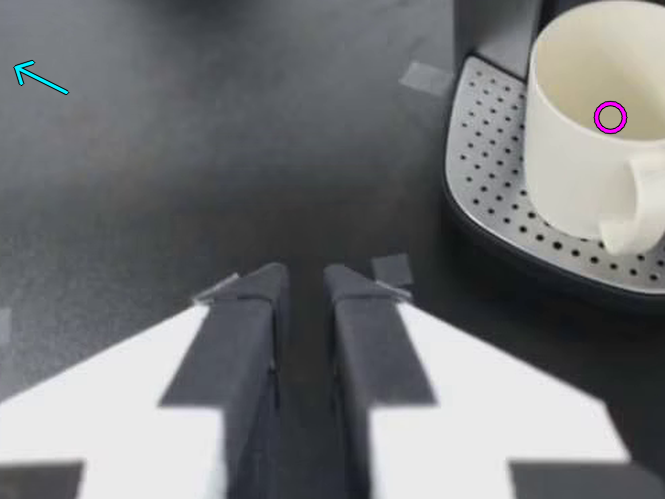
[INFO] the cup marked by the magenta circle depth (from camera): 43.0 cm
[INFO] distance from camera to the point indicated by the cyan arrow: 55.1 cm
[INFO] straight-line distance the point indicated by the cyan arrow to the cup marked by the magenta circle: 36.6 cm
